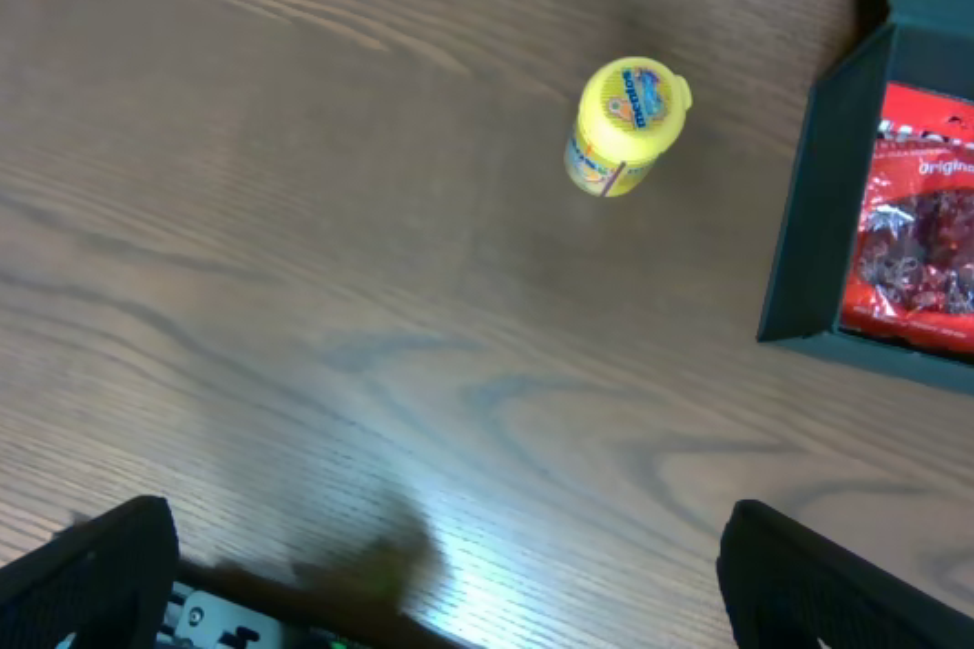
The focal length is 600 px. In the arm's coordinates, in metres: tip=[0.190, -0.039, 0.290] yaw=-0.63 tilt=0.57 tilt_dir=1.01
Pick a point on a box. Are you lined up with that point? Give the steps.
Box: pixel (942, 48)
Where the gripper would land: (459, 421)
Offset right in the image ≈ 0.267 m
Offset up in the image ≈ 0.211 m
Image right, in the arm's axes = (cos(yaw), sin(yaw)) = (cos(-0.63), sin(-0.63)) = (0.808, -0.589)
Image up, in the arm's axes = (-sin(yaw), cos(yaw)) = (0.589, 0.808)
Move = offset right × image right + offset up × image up = 0.267 × (0.808, -0.589) + 0.211 × (0.589, 0.808) = (0.340, 0.013) m
Goal = tip + move = (0.190, -0.039) + (0.340, 0.013) = (0.530, -0.026) m
Distance to move = √(0.340² + 0.013²) = 0.340 m
Lined up (within 0.02 m)? 0.340 ≥ 0.02, so no
